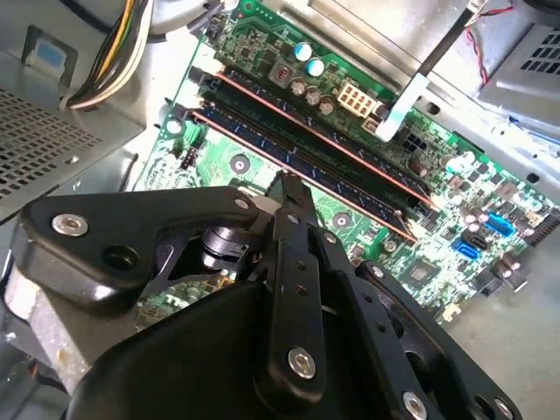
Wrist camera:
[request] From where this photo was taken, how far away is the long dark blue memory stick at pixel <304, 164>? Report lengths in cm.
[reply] 18.7 cm
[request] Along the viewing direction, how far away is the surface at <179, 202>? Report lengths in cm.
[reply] 9.6 cm
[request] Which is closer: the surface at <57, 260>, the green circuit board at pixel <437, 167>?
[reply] the surface at <57, 260>
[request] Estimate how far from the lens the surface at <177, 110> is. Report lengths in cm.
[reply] 17.7 cm
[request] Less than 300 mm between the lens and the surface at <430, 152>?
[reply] yes
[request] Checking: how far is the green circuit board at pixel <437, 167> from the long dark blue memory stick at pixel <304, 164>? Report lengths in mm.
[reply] 85 mm
